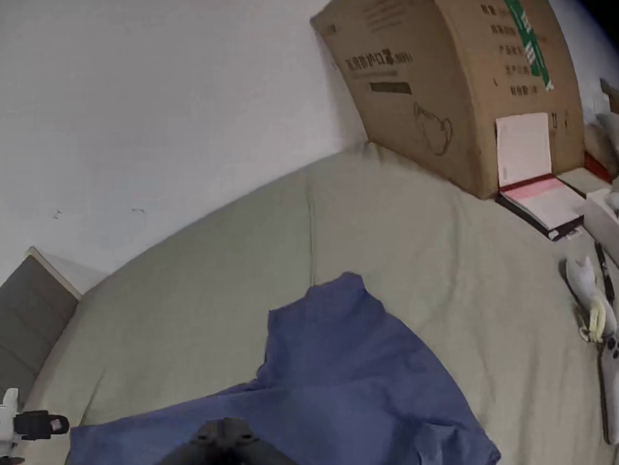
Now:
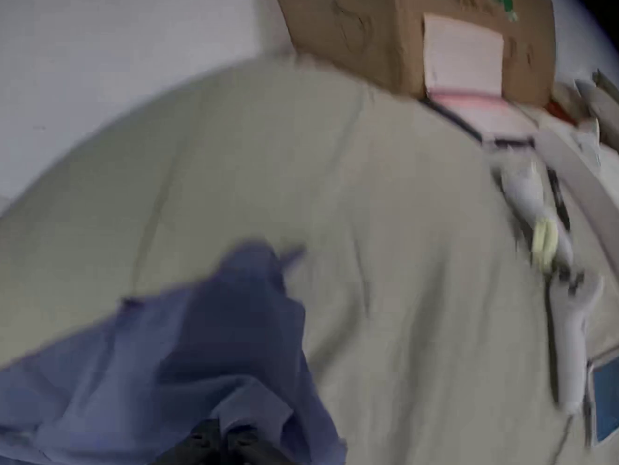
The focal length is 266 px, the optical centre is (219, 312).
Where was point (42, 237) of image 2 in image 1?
[166, 324]
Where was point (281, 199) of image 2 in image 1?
[420, 310]
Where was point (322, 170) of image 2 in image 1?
[445, 281]
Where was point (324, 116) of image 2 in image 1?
[430, 223]
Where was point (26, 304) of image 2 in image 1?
[161, 390]
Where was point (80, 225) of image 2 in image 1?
[216, 319]
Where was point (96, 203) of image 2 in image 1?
[230, 299]
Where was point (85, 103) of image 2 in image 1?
[182, 191]
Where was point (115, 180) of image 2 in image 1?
[245, 277]
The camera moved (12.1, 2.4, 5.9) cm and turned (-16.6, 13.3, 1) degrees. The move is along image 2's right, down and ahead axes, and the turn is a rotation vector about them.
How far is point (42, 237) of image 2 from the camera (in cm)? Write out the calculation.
In image 1: (166, 324)
Lens distortion: too large to triangulate
Depth ≈ 46.2 cm
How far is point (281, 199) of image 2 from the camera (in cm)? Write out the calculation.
In image 1: (420, 310)
Lens distortion: too large to triangulate
Depth ≈ 25.4 cm
